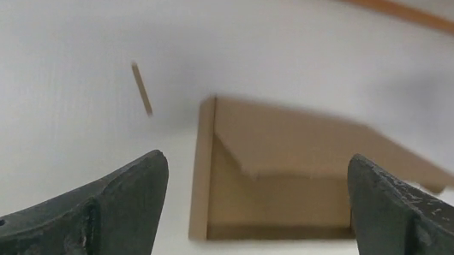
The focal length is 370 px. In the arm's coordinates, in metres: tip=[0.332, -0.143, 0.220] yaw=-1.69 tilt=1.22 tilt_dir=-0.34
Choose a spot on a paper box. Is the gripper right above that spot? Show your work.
Paper box: pixel (287, 201)
Where the gripper would land: (140, 187)
Offset right in the picture ≈ 0.153 m
Offset up in the picture ≈ -0.008 m
Picture right, in the arm's axes = (cos(yaw), sin(yaw)) = (cos(-1.69), sin(-1.69)) = (-0.119, -0.993)
Picture up, in the arm's axes = (-sin(yaw), cos(yaw)) = (0.993, -0.119)
Move = offset right × picture right + offset up × picture up = 0.153 × (-0.119, -0.993) + (-0.008) × (0.993, -0.119) = (-0.026, -0.151) m
Target = tip + move = (0.332, -0.143) + (-0.026, -0.151) = (0.306, -0.294) m
Distance to move = √((-0.026)² + (-0.151)²) = 0.153 m
Lined up (within 0.02 m)? 0.153 ≥ 0.02, so no
